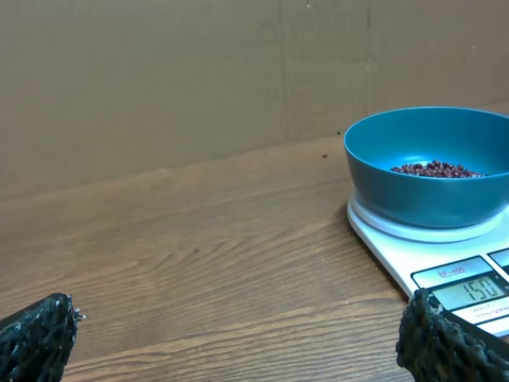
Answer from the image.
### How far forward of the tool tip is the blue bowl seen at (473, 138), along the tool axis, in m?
0.288 m or so.

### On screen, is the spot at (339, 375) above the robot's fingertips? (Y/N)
N.

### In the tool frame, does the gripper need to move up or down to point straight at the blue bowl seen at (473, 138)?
To aim directly at the blue bowl seen at (473, 138), the end effector must shift, in its own frame, down.

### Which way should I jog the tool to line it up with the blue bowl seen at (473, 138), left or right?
That's right.

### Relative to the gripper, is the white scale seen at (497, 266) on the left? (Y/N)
N

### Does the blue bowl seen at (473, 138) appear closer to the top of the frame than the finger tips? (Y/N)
Y.

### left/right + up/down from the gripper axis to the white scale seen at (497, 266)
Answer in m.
Move 0.214 m to the right and 0.110 m down.

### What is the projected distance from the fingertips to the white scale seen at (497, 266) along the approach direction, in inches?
The white scale seen at (497, 266): 6.3 in.

